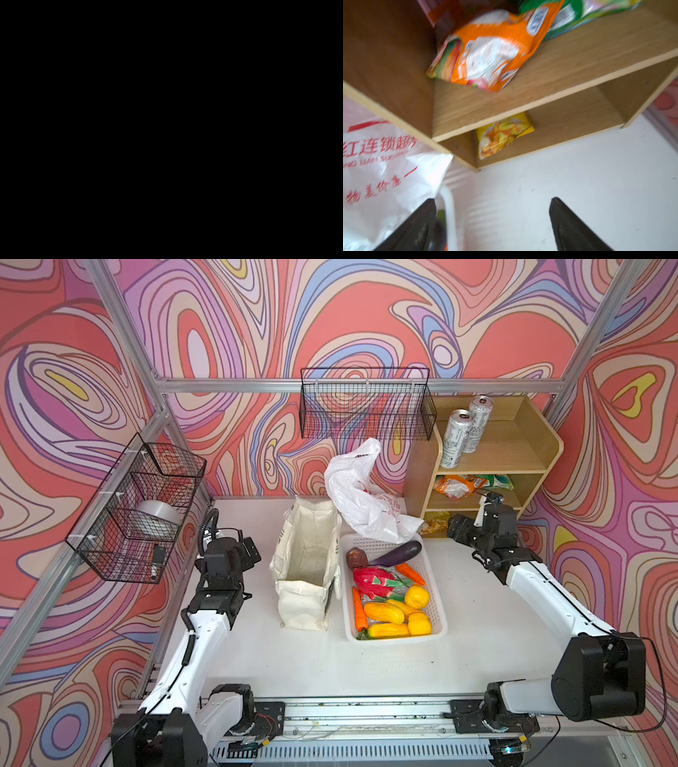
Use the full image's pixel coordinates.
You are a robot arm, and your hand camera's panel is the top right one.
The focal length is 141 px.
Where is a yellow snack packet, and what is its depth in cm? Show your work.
Pixel: (504, 137)
Opposite edges: (478, 144), (531, 123)
Apparent size = √((531 − 478)² + (144 − 123)²) = 57 px
True size ≈ 12.3 cm
Depth = focal length × true size ÷ apparent size = 141 × 12.3 ÷ 57 = 30.4 cm
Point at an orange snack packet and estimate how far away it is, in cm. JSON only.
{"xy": [486, 54], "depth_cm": 16.6}
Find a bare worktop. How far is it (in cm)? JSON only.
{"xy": [582, 184], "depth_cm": 25.1}
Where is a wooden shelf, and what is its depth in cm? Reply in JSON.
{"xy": [538, 91], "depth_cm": 16.6}
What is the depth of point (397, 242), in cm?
6.0
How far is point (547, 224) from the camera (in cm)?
24.1
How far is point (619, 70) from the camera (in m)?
0.15
